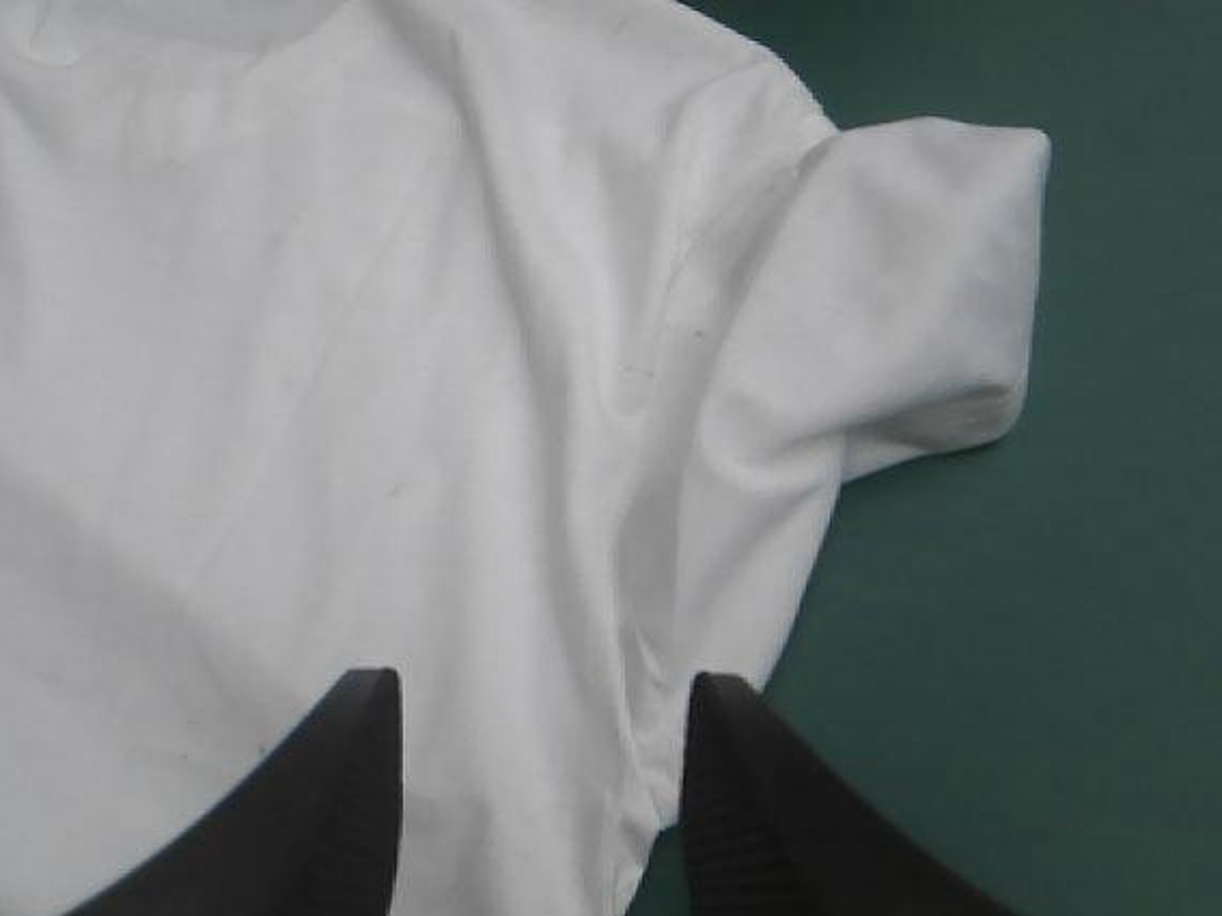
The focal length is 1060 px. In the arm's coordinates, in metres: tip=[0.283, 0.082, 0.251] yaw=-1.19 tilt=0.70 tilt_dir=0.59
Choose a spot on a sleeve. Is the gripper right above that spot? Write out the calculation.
Sleeve: pixel (921, 283)
Going straight down, the gripper lands at: (636, 787)
Gap right in the picture ≈ 0.076 m
Gap up in the picture ≈ 0.125 m
Picture right, in the arm's axes = (cos(yaw), sin(yaw)) = (cos(-1.19), sin(-1.19)) = (0.372, -0.928)
Picture up, in the arm's axes = (-sin(yaw), cos(yaw)) = (0.928, 0.372)
Move = gap right × picture right + gap up × picture up = 0.076 × (0.372, -0.928) + 0.125 × (0.928, 0.372) = (0.144, -0.024) m
Goal = tip + move = (0.283, 0.082) + (0.144, -0.024) = (0.427, 0.058) m
Distance to move = √(0.144² + (-0.024)²) = 0.146 m
Lined up (within 0.02 m)? 0.146 ≥ 0.02, so no
